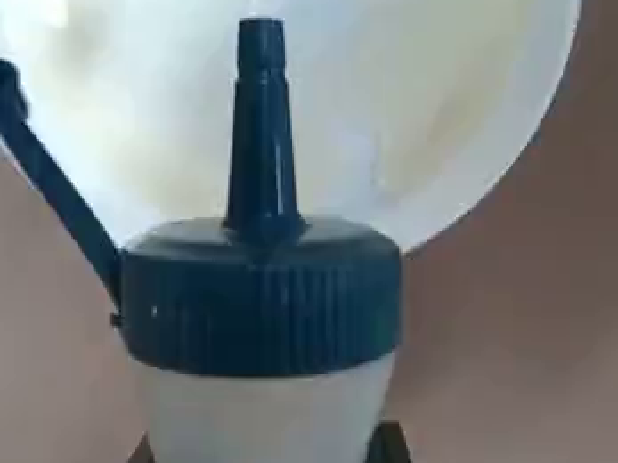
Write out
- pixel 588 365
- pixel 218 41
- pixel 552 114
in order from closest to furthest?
pixel 218 41, pixel 552 114, pixel 588 365

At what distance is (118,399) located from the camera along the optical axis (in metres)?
0.298

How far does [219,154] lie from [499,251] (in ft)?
0.389

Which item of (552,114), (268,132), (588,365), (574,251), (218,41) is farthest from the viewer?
(588,365)

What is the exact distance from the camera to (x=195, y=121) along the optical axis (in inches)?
9.33

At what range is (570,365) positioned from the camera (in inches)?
12.18

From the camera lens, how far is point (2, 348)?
0.280 meters

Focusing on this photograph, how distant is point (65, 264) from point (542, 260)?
189mm

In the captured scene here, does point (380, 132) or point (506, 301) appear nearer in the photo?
point (380, 132)

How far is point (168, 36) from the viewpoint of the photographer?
22.4 centimetres

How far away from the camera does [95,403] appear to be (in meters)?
0.297

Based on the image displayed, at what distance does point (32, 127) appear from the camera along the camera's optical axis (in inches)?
8.75

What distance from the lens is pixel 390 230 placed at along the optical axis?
0.801 feet

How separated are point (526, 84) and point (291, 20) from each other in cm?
7.9

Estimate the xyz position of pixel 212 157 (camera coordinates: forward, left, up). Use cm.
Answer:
(24.2, 3.4, 2.6)

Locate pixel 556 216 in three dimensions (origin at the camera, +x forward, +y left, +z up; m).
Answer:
(0.271, -0.098, 0.006)

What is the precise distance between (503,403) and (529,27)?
0.178m

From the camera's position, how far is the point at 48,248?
260 mm

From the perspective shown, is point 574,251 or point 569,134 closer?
point 569,134

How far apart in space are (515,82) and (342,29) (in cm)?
5.9

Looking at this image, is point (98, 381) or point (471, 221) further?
point (98, 381)

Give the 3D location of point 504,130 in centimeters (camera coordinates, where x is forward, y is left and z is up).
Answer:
(22.7, -6.5, 3.3)

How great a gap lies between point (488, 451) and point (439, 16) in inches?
8.34
